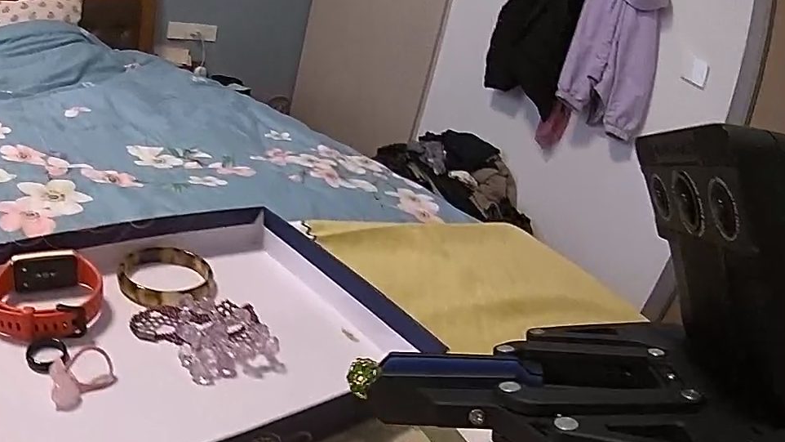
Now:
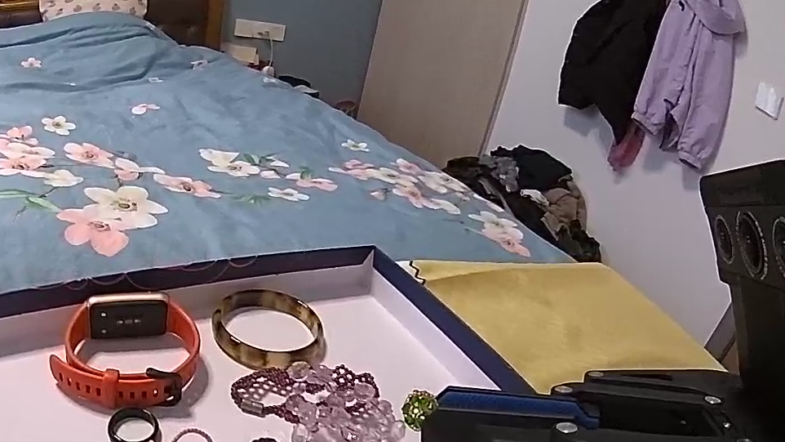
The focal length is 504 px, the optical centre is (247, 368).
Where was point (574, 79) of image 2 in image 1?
[499, 62]
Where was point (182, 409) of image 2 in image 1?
[87, 339]
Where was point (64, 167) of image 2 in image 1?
[0, 166]
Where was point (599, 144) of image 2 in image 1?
[526, 124]
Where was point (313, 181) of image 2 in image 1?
[233, 169]
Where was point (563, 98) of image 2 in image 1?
[489, 81]
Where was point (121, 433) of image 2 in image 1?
[36, 357]
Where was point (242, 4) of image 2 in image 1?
[173, 7]
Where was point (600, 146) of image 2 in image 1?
[528, 126]
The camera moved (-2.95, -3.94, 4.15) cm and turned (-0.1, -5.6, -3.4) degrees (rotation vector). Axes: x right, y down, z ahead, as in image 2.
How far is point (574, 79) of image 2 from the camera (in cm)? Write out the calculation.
Same point in image 1: (499, 62)
Lens distortion: too large to triangulate
Depth ≈ 119.8 cm
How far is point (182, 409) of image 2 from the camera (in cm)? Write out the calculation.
Same point in image 1: (87, 339)
Lens distortion: small
Corrected for the turn = (87, 339) rotated by (0.1, 5.6, 3.4) degrees = (142, 331)
Parallax in y = 331 - 409 = -78 px
Pixels from centre = 331 - 368 = -37 px
Depth = (focal length * move down - pixels from centre * move ahead) / parallax = (504 * (-3.94) - (-37) * 4.15) / (-78) = (-1985.76 - (-153.55)) / (-78) = -1832.21 / (-78) = 23.5 cm
